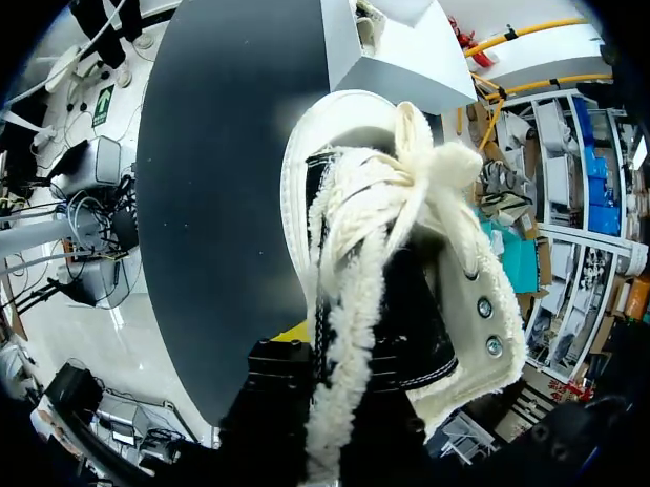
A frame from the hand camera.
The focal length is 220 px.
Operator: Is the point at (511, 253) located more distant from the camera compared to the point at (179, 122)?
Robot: yep
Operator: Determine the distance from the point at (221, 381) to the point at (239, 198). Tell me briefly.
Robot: It's about 404 mm.
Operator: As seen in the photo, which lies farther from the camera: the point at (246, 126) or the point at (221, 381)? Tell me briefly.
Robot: I think the point at (221, 381).
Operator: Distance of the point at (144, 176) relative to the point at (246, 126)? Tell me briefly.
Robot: 212 mm or so.
